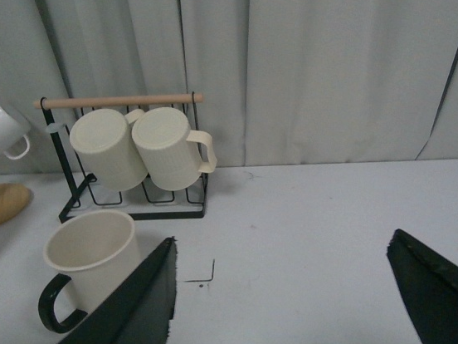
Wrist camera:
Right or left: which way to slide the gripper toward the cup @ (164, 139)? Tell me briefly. Left, that's it.
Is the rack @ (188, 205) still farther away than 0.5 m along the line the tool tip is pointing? no
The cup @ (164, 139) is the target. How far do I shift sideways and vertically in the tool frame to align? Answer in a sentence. The sideways and vertical offset from the gripper's axis to the cup @ (164, 139) is 0.105 m left and 0.108 m down.
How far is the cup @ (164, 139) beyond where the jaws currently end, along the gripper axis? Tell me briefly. Roughly 0.298 m ahead of the tips.
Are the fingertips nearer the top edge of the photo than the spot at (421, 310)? Yes.
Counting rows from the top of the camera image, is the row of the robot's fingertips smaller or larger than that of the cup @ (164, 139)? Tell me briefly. The row number is larger for the robot's fingertips.
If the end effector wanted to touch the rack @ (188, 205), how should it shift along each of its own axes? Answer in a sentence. Move 0.094 m left, 0.249 m down and 0.349 m forward.
